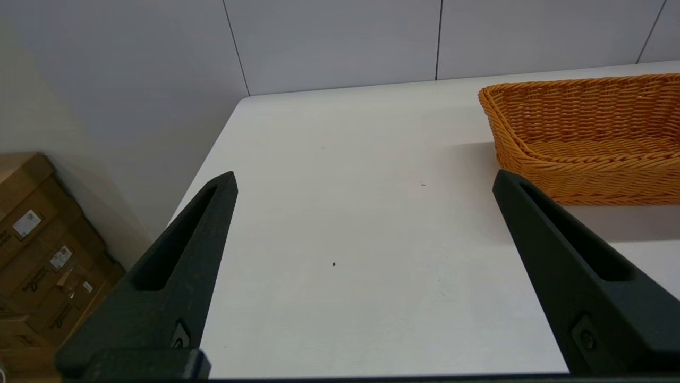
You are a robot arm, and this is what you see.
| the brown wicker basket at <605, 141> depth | 47.9 cm |
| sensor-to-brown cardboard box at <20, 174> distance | 83.7 cm |
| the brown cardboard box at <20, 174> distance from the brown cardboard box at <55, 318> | 41.2 cm |
